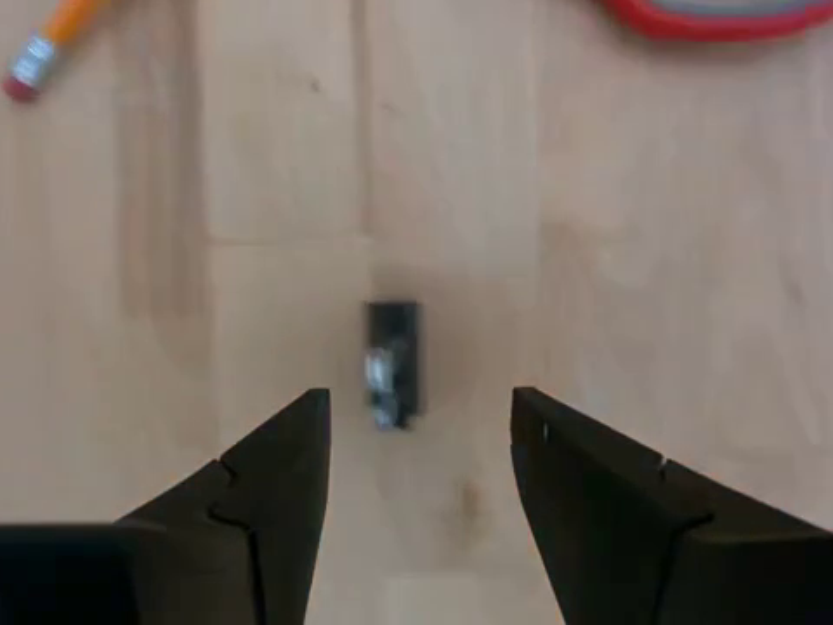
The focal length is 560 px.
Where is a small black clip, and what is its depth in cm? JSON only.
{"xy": [394, 363], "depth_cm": 15.7}
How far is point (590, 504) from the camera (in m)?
0.073
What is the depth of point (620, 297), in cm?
15.6
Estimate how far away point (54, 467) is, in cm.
16.8
